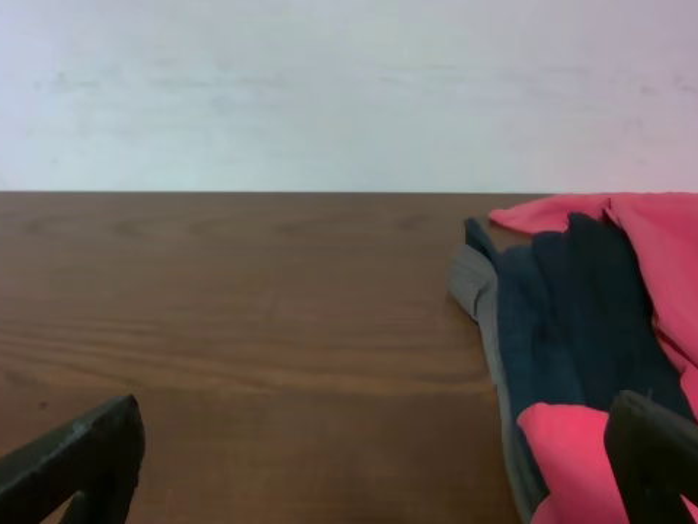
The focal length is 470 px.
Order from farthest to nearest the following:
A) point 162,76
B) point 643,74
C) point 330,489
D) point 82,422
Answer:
point 162,76, point 643,74, point 330,489, point 82,422

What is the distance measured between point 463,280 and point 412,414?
137mm

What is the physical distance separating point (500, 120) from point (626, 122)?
14.1 cm

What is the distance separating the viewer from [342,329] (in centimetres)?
38.0

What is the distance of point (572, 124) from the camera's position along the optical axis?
527mm

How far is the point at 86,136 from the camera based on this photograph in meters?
0.608

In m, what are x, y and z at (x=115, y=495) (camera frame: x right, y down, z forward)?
(-0.043, 0.043, 0.089)

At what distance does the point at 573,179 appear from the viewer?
0.561 m

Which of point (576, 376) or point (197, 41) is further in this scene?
point (197, 41)

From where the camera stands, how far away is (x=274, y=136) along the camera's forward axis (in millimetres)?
578

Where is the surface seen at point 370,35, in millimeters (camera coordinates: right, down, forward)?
(23, -243, 505)

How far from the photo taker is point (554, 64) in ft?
1.627

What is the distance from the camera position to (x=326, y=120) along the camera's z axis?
0.560m

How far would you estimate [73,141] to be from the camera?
61.3 centimetres

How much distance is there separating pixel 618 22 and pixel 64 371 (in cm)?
59.7

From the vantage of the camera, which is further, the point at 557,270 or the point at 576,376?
the point at 557,270

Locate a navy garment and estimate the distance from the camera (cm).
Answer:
(579, 315), 35.0 cm

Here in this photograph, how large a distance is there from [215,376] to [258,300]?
90mm
